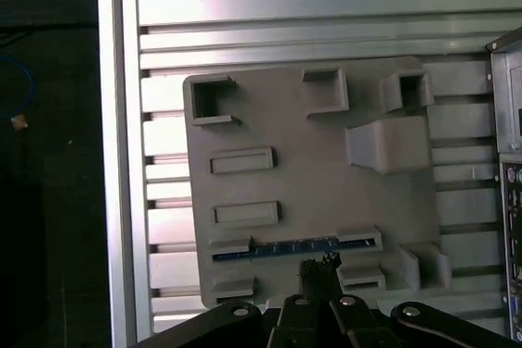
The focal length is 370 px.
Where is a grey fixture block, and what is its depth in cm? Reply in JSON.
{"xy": [389, 145], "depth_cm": 18.9}
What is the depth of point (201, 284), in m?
0.321
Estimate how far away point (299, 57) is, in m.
0.334
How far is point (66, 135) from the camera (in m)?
1.127
